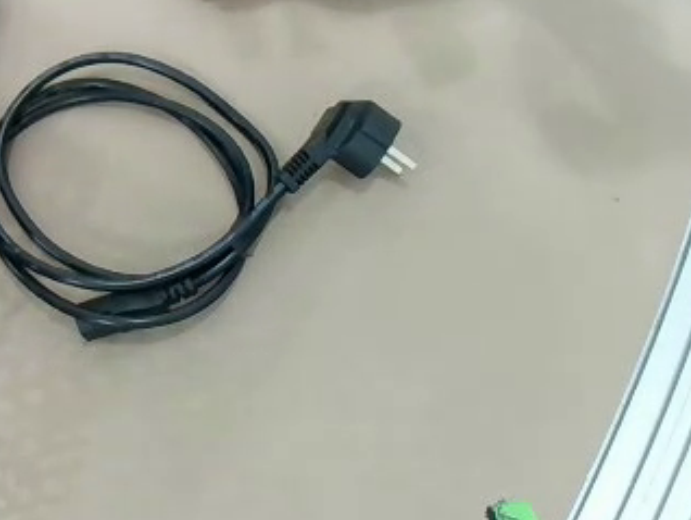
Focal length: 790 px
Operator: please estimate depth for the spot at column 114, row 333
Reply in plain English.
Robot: Looks like 38.3 centimetres.
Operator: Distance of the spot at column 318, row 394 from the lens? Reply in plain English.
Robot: About 38.5 centimetres.
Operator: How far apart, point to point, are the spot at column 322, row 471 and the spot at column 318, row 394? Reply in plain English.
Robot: Somewhere around 3.8 centimetres.
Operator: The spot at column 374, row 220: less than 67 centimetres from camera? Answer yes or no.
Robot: Yes
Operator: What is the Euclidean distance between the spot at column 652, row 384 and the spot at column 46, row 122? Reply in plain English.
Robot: Estimated: 45.1 centimetres.
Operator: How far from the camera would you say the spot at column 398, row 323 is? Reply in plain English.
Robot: Around 39.9 centimetres.
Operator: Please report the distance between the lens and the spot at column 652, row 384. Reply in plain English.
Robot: The depth is 55.1 centimetres.
